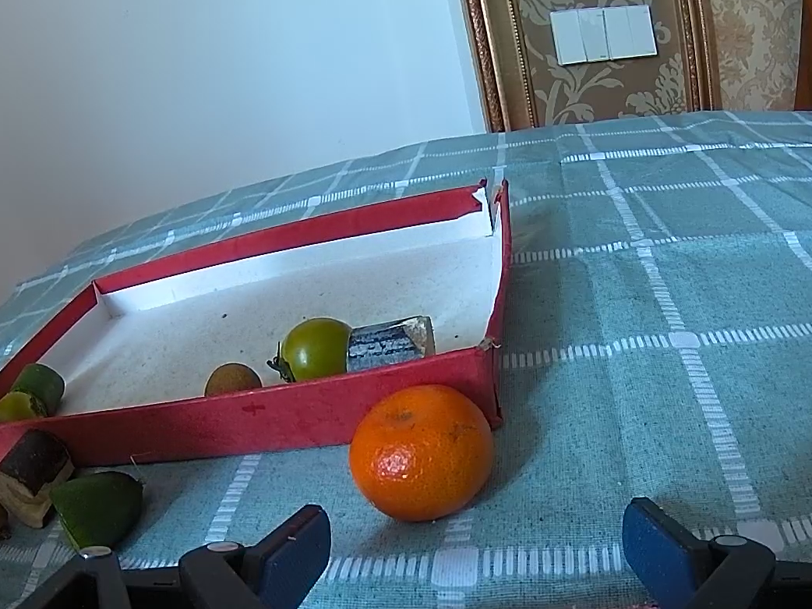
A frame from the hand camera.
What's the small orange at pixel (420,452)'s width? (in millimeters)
44 mm
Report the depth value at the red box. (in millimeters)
339 mm
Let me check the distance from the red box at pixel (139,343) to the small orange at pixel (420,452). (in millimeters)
273 mm
